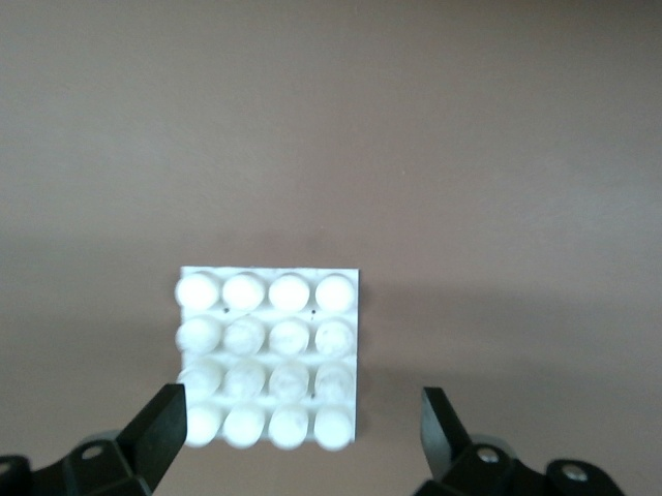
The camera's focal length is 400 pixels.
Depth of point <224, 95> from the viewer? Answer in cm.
28.4
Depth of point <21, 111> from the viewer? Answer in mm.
286
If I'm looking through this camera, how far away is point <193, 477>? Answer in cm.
30.2
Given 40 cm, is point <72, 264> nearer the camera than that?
yes
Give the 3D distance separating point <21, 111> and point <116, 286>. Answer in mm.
144
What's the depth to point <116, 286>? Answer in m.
0.293
